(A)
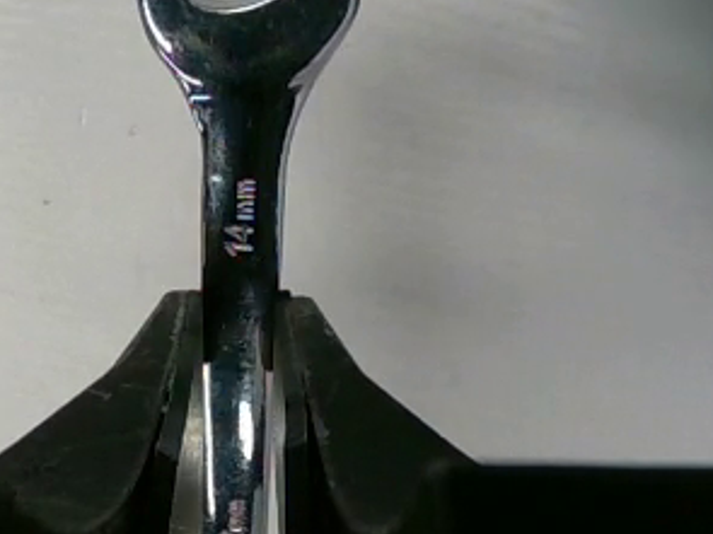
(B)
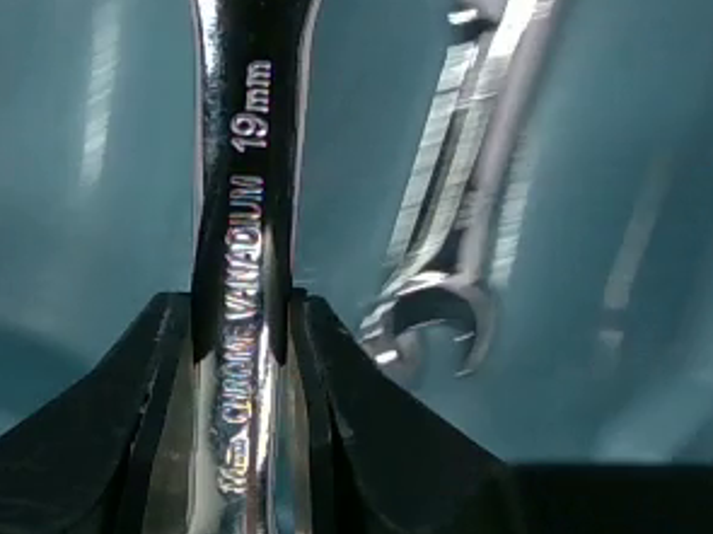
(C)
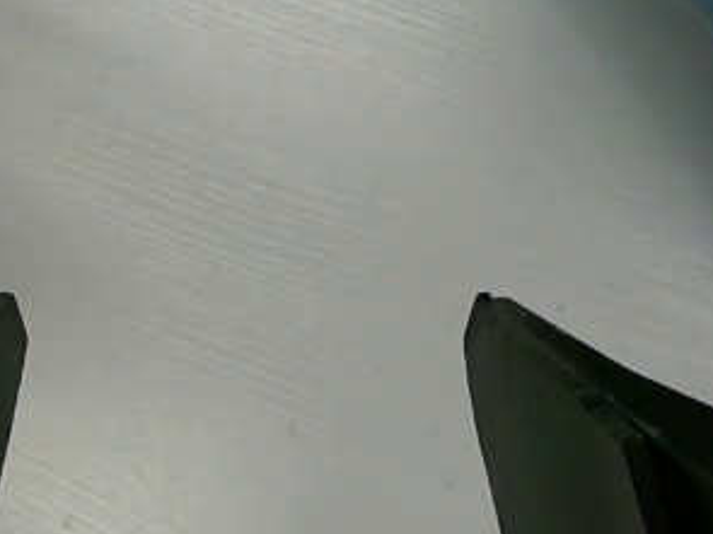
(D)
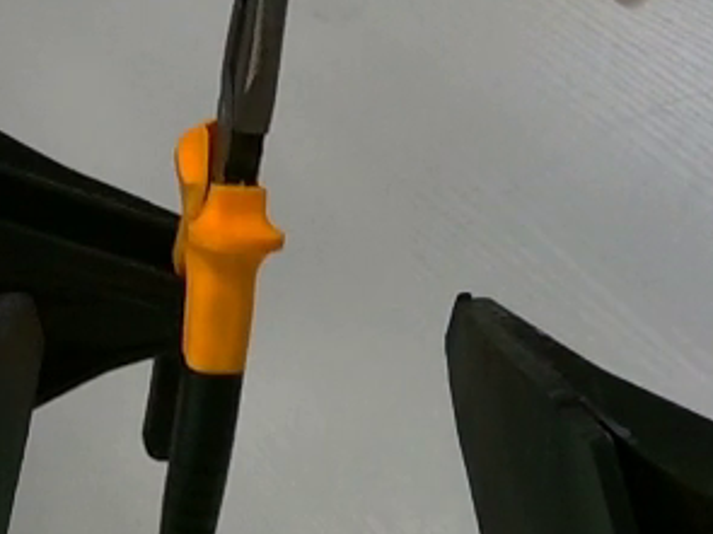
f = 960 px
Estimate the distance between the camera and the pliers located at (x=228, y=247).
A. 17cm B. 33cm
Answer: A. 17cm
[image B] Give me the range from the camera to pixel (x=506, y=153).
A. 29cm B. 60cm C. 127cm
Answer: A. 29cm
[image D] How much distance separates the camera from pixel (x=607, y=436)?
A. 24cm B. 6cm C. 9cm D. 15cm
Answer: C. 9cm
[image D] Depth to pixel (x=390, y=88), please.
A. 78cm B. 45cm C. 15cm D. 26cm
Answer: B. 45cm
